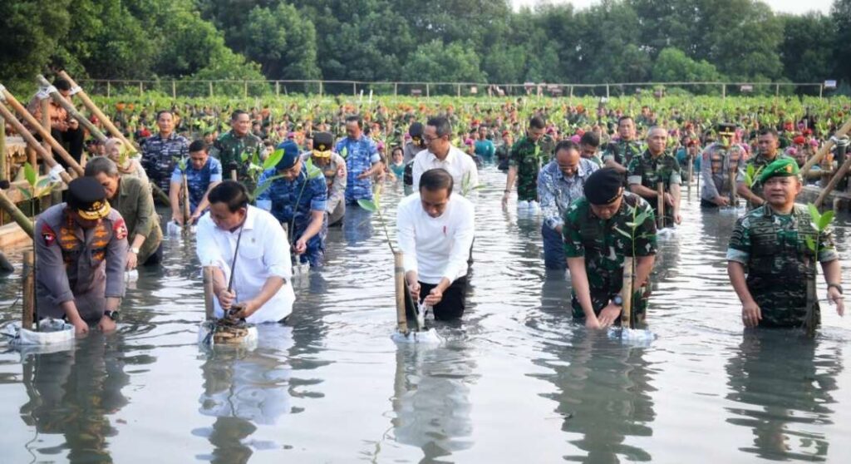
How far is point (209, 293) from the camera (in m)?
8.391
